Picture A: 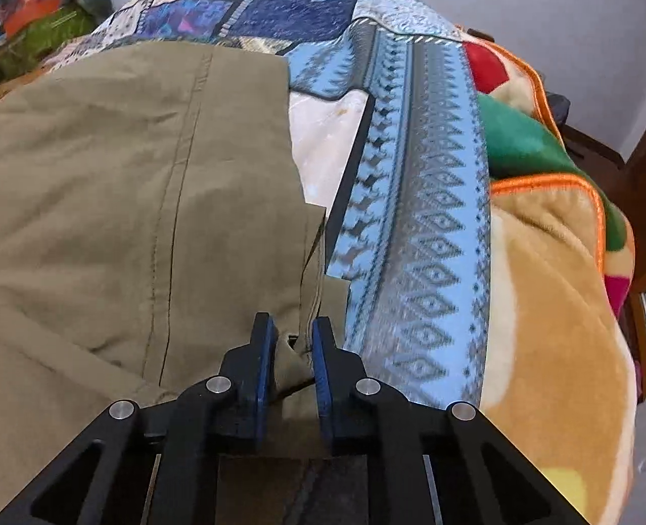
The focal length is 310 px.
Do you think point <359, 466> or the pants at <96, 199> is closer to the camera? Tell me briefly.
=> The closer one is point <359, 466>.
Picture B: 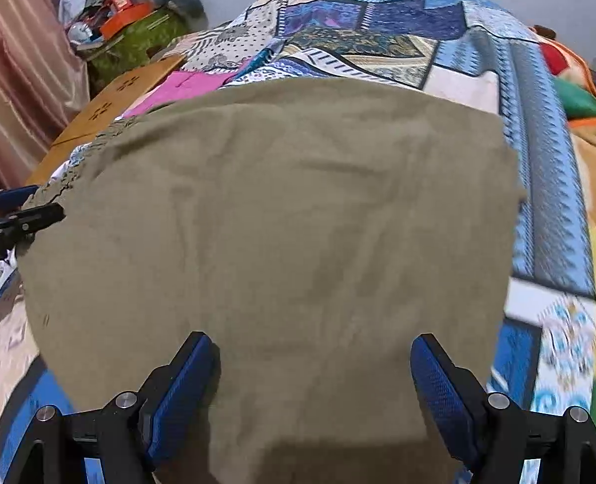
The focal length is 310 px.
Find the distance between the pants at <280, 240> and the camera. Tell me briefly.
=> 15.0 centimetres or so.
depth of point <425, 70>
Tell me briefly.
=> That's 30.8 centimetres.
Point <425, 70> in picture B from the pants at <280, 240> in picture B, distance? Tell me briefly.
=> Somewhere around 30.9 centimetres.
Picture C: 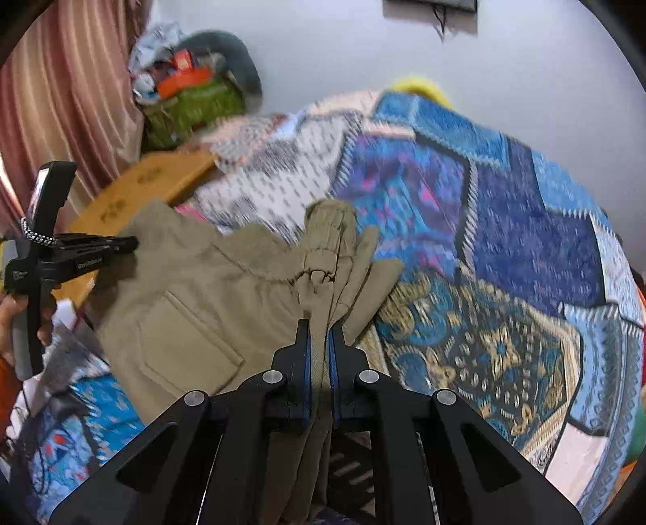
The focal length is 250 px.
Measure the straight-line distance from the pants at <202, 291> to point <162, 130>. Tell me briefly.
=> Approximately 140.0 centimetres.
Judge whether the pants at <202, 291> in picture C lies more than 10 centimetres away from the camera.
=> yep
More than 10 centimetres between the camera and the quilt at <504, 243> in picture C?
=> yep
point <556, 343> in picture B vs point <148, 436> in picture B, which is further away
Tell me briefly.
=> The more distant is point <556, 343> in picture B.
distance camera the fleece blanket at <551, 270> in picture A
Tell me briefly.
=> Looks like 15.1 centimetres.
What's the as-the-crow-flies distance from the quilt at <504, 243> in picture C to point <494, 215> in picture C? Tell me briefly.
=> 4.7 centimetres
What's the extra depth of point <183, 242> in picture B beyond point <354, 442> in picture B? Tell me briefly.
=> Just about 5.8 centimetres.
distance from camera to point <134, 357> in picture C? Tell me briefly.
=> Roughly 14.7 centimetres.
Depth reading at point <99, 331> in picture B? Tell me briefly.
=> Approximately 12.6 centimetres.
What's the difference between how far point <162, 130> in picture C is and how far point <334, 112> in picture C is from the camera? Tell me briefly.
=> Around 65.0 centimetres deeper.
